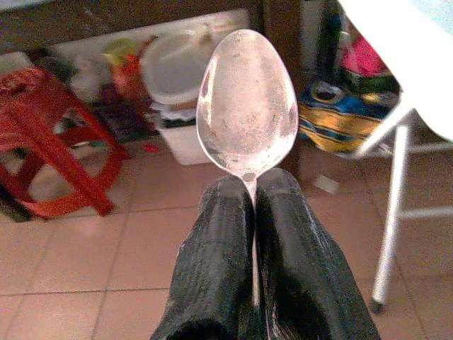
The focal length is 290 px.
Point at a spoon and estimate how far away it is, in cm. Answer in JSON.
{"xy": [247, 107], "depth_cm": 11.5}
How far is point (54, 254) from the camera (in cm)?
100.8
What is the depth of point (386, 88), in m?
0.908
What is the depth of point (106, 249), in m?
0.980
